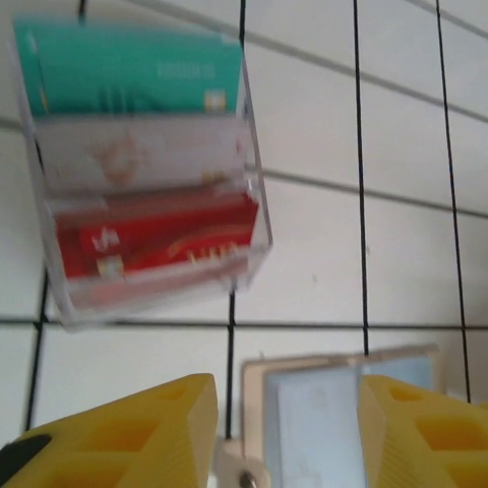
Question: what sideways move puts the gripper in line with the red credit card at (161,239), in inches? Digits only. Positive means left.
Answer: 2.3

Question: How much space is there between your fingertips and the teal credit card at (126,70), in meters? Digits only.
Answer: 0.155

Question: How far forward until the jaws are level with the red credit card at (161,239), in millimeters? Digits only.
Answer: 98

